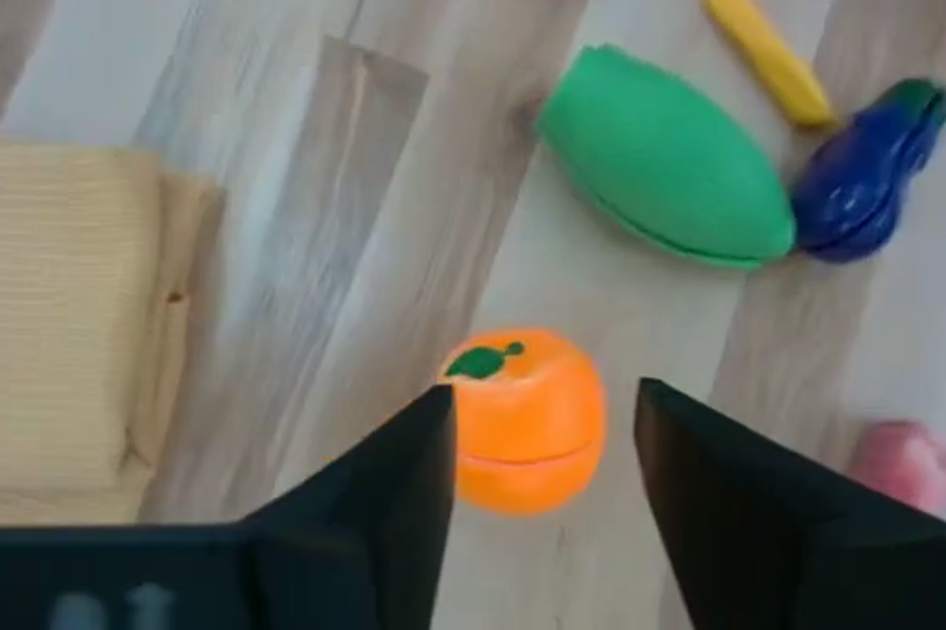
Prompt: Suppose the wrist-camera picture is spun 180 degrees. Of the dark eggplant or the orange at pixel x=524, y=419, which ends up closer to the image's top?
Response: The orange

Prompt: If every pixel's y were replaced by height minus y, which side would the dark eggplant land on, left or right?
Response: Right

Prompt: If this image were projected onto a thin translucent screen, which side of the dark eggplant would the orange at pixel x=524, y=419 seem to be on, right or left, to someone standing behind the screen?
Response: Right

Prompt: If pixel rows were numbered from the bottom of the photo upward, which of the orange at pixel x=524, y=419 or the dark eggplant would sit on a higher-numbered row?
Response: The dark eggplant

